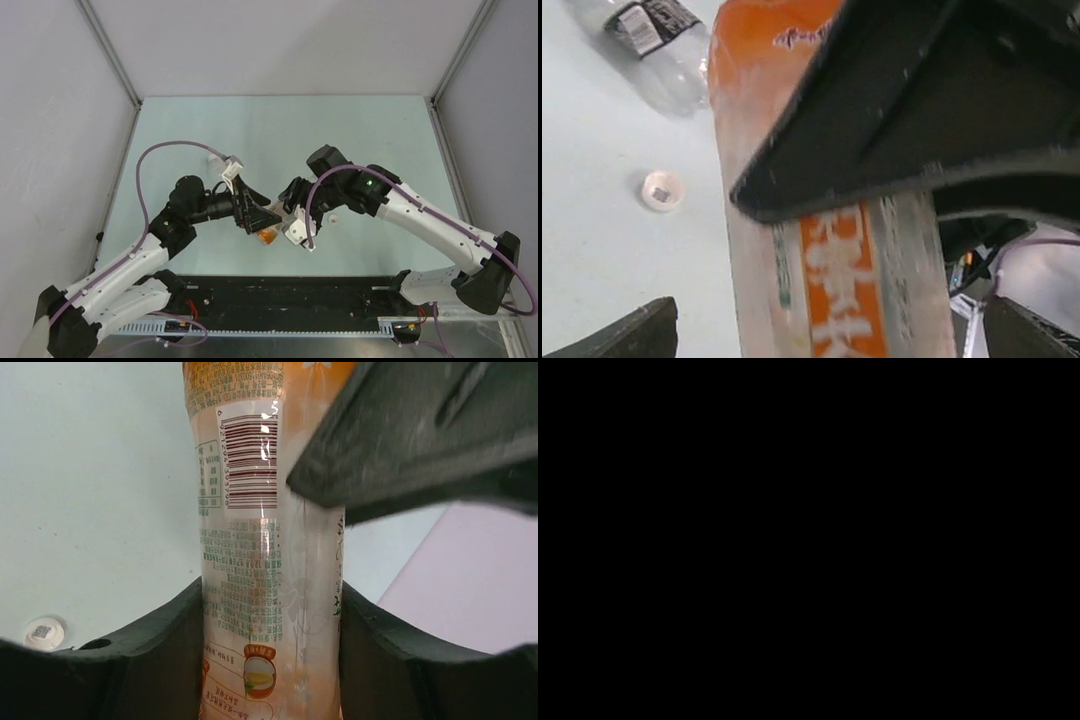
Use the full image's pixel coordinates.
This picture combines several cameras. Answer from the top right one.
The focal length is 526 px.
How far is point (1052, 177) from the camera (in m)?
0.183
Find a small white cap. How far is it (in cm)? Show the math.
Pixel: (660, 189)
Edge pixels: (641, 186), (682, 197)
Size in the image = √((682 - 641)² + (197 - 186)²) = 42 px
True size ≈ 3.2 cm
Depth = focal length · true size / size in the image = 526 · 3.2 / 42 = 40.1 cm
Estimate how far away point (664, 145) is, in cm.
43.4
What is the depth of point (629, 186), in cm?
39.7
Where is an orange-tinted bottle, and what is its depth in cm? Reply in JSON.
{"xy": [845, 321], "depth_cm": 13.6}
